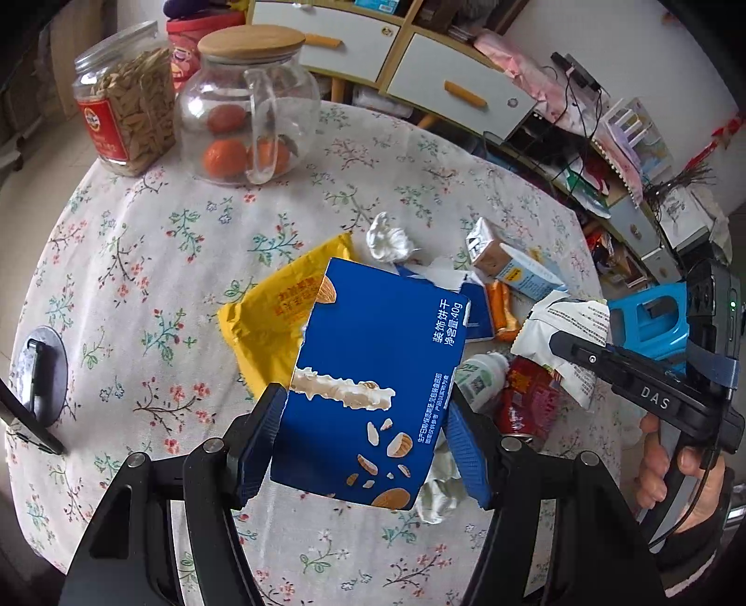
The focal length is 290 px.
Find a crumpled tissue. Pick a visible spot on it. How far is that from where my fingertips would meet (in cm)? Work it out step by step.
Where the fingertips would meet: pixel (364, 387), depth: about 13.1 cm
Crumpled tissue: pixel (386, 237), depth: about 22.2 cm
Forward = object depth - fingertip depth = 22.2 - 13.1 = 9.1 cm
Right of the fingertips: about 1.8 cm
Down from the fingertips: about -9.5 cm
Distance = sqrt(forward^2 + right^2 + down^2) = sqrt(9.1^2 + 1.8^2 + (-9.5)^2) = 13.3 cm
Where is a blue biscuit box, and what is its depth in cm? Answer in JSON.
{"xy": [373, 373], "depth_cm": 10.0}
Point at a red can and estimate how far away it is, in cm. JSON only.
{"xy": [527, 400], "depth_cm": 20.6}
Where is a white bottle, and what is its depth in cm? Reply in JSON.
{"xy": [480, 378], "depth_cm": 18.8}
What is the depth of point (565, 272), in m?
0.335
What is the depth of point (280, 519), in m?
0.144
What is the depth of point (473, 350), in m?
0.237
